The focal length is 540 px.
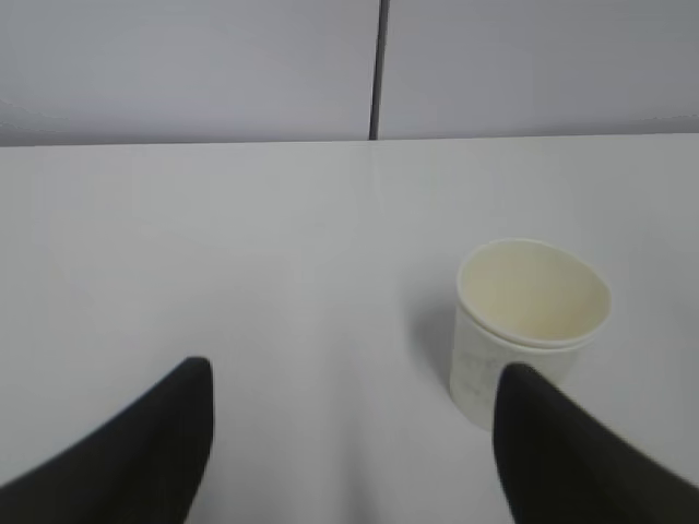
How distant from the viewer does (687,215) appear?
44.8 cm

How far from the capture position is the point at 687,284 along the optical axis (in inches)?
15.14

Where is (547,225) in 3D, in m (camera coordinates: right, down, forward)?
(0.159, -0.015, 0.432)

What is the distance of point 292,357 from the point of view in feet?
1.060

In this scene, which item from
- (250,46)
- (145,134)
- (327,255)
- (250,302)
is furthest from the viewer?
(145,134)

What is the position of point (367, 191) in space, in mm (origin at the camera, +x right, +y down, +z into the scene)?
(15, -45, 460)

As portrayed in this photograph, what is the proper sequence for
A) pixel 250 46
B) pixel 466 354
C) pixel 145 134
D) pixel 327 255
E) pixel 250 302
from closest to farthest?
pixel 466 354 < pixel 250 302 < pixel 327 255 < pixel 250 46 < pixel 145 134

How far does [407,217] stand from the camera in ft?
1.423

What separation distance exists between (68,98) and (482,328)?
0.434m

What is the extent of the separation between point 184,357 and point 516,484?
0.254 metres

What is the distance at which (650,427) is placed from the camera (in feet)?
0.970

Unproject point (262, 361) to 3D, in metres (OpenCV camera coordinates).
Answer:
(-0.052, 0.070, 0.319)

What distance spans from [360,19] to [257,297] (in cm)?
25.7

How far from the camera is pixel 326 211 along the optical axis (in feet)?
1.430

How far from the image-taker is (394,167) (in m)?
0.491

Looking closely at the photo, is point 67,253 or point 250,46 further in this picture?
point 250,46

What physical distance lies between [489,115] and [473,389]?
0.333 meters

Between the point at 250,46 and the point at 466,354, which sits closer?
the point at 466,354

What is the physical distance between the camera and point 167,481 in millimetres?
88

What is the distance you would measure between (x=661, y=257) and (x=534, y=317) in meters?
0.179

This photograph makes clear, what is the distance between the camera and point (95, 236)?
0.401 metres

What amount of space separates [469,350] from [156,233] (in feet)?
0.841

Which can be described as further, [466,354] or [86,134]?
[86,134]
